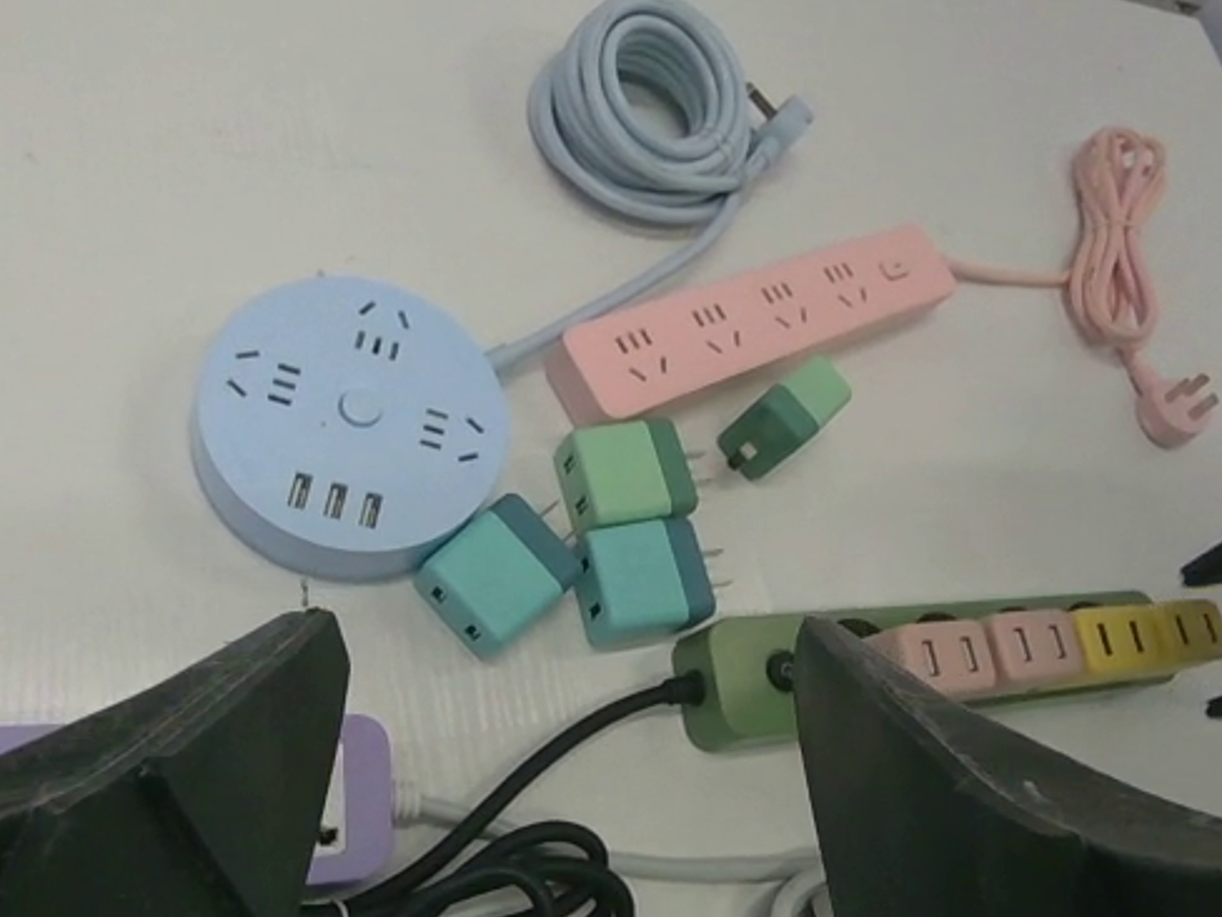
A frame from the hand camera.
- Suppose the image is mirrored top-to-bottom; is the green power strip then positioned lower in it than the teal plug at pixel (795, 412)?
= no
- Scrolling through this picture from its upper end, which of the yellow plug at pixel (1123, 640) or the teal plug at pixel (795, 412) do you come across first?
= the teal plug
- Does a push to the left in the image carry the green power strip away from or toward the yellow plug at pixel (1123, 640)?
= away from
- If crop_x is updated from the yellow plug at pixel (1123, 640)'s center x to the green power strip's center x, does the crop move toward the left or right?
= left
